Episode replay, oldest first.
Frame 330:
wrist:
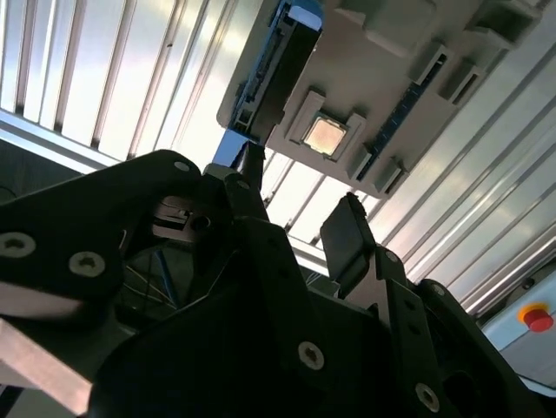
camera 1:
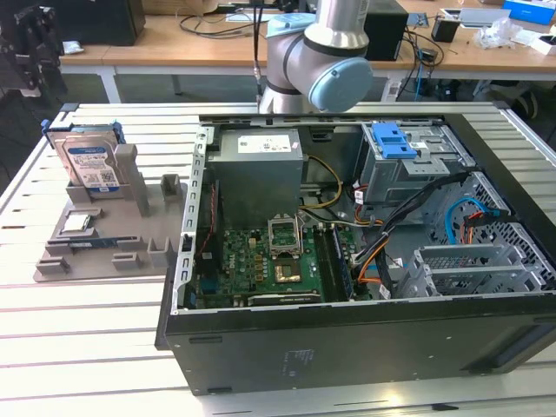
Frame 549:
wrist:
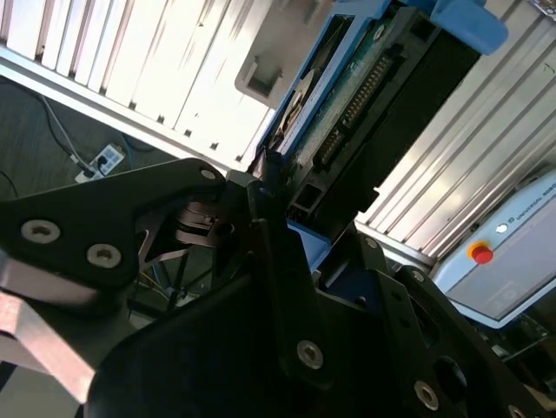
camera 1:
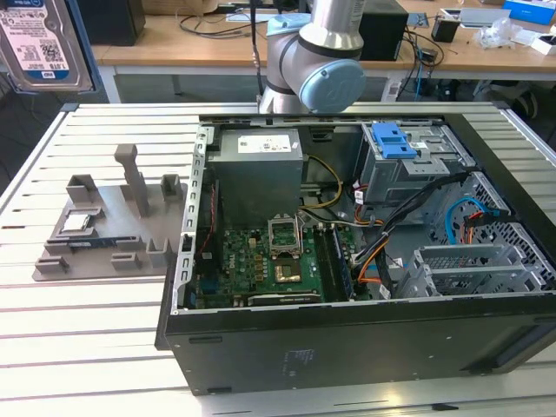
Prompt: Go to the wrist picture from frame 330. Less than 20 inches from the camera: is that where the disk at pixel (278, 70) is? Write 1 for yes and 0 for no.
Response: 1

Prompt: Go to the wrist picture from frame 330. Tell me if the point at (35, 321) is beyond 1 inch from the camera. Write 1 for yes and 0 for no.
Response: 1

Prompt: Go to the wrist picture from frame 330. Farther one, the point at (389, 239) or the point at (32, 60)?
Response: Probably the point at (389, 239).

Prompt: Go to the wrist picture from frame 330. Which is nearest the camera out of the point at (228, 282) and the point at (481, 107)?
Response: That's the point at (228, 282).

